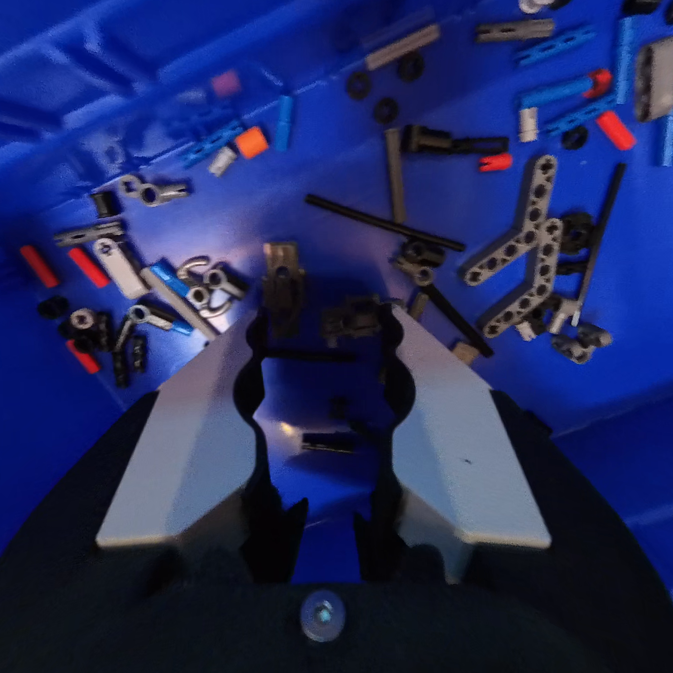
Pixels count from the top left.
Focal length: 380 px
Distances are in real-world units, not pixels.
Query: What's the distance between the spot at (42, 186) and the spot at (230, 350)? Roughly is fine. Answer in a sentence.
Result: As the crow flies, the spot at (42, 186) to the spot at (230, 350) is 3 inches.
Query: Depth to the spot at (335, 204), please. Roughly is fine. Answer in a sentence.
Result: From the viewpoint of this photo, the spot at (335, 204) is 6 inches away.
Query: closer one? the spot at (282, 312) / the spot at (455, 514)
Answer in a sentence.
Result: Of the spot at (282, 312) and the spot at (455, 514), the lower depth value goes to the spot at (455, 514).
Query: Please identify which of the spot at (69, 237) and the spot at (42, 186) is nearest the camera. Answer in a sentence.
Result: In the comparison between the spot at (69, 237) and the spot at (42, 186), the closer to the camera is the spot at (42, 186).
Query: Distance of the spot at (230, 350) from the lens? Roughly is fine. Answer in a sentence.
Result: Along the camera's viewing axis, the spot at (230, 350) is 4 inches out.
Query: Using depth, how far is the spot at (455, 514) from the spot at (335, 204)? Roughly is fine. Answer in a sentence.
Result: Measured in 3D, the distance from the spot at (455, 514) to the spot at (335, 204) is 4 inches.
